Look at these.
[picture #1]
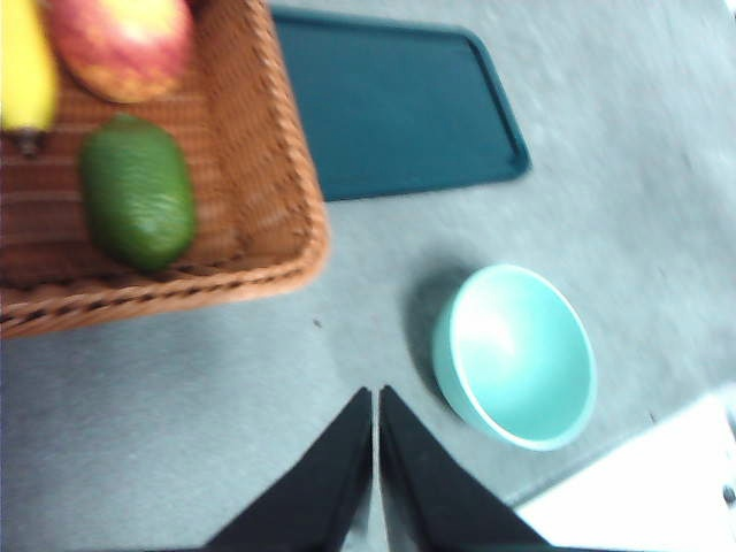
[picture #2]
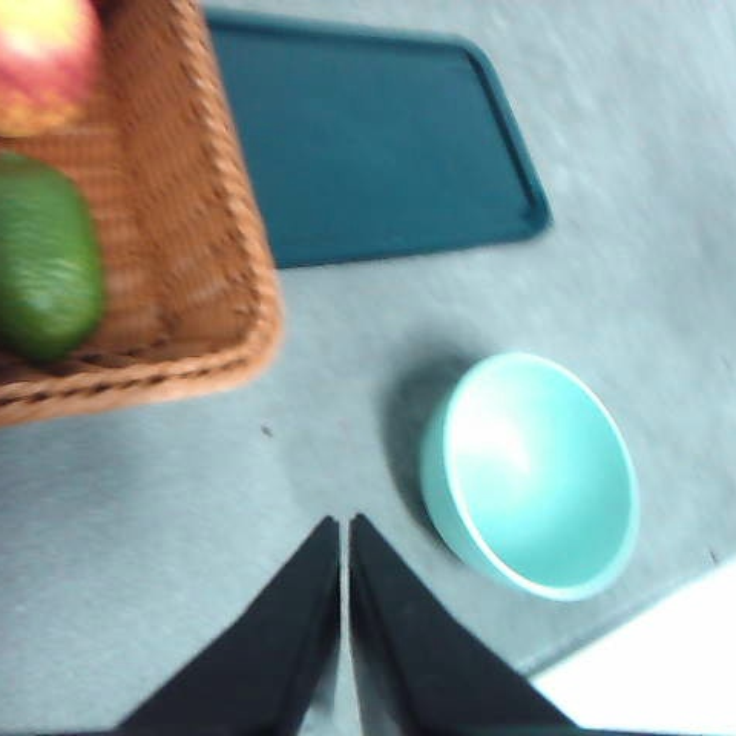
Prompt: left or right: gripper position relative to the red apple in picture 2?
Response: right

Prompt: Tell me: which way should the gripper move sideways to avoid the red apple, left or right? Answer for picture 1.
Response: right

